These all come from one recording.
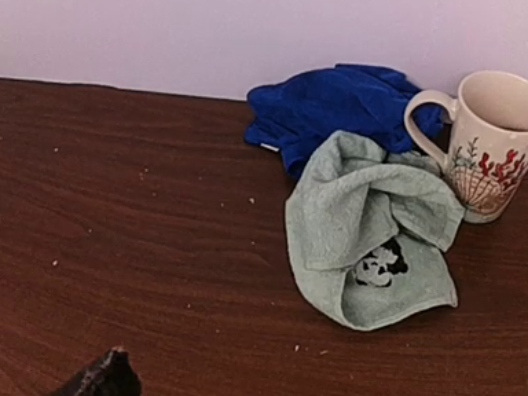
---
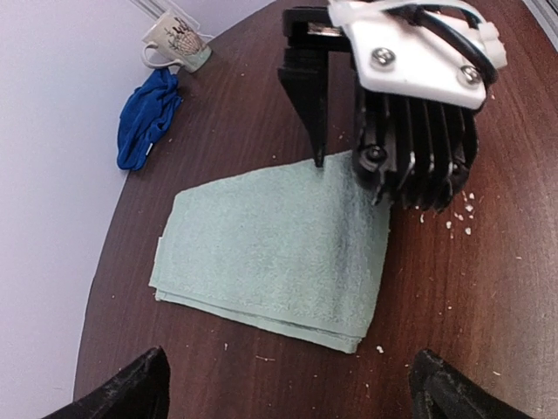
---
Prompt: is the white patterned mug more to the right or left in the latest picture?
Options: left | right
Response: left

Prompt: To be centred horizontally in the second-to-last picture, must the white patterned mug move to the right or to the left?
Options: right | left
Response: left

